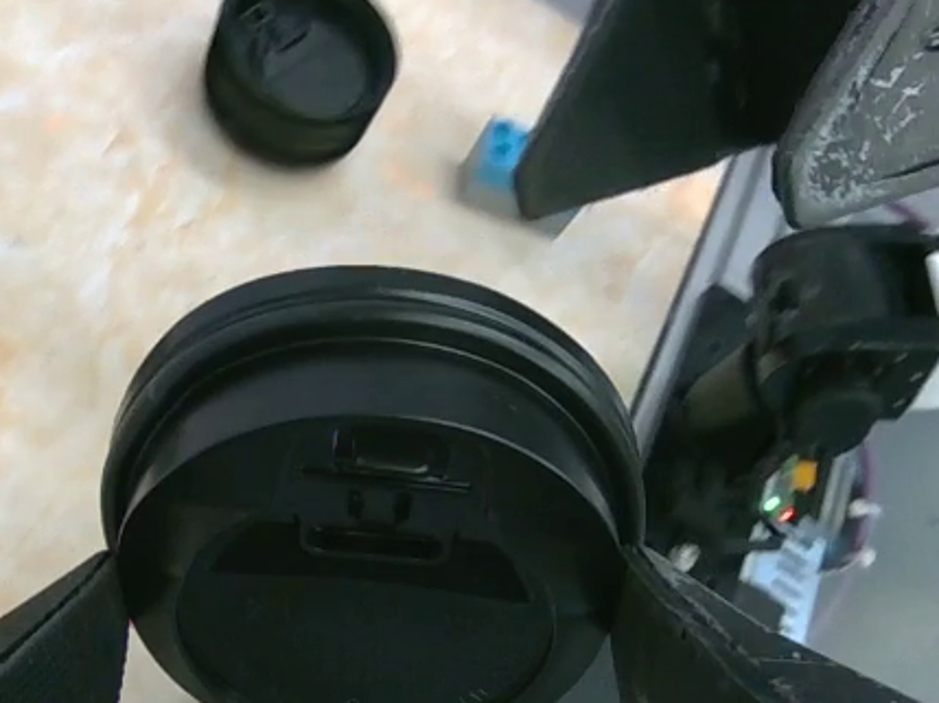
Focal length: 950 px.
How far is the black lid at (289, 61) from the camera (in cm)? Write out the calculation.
Physical span ~ 8.9 cm
Edges: (213, 39), (385, 91)
Apparent span = sqrt((385 - 213)**2 + (91 - 39)**2) = 180 px
Depth = focal length * physical span / apparent span = 950 * 8.9 / 180 = 47.0 cm
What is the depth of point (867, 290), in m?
0.397
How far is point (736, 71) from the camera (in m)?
0.244
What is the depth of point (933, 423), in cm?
59.0
